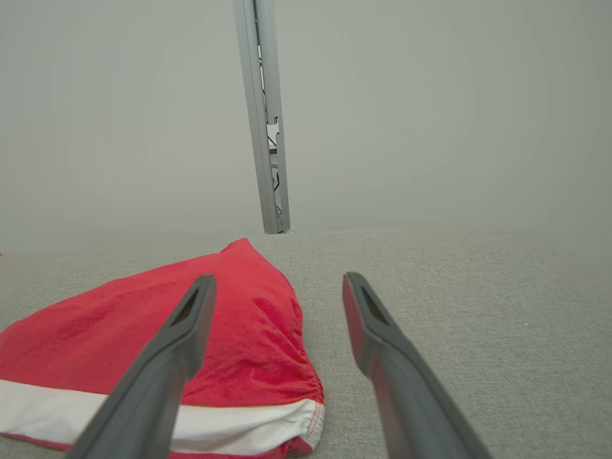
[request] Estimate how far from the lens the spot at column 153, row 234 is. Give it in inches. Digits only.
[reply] 28.9
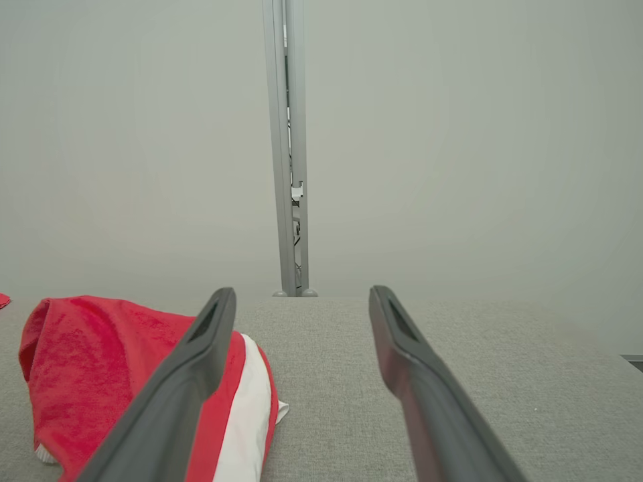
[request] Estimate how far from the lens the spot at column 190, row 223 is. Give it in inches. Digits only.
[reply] 28.0
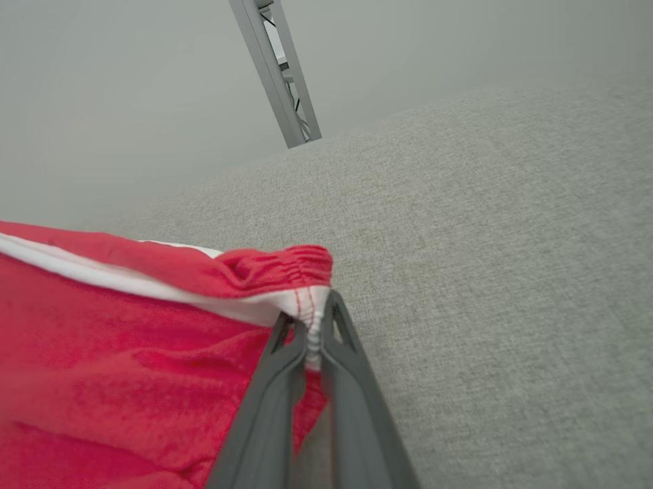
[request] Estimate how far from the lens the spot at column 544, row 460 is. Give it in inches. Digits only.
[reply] 3.4
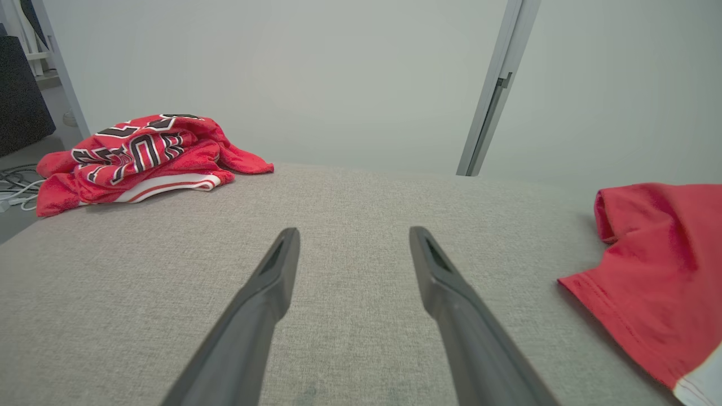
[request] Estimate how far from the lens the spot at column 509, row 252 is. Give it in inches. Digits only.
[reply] 10.3
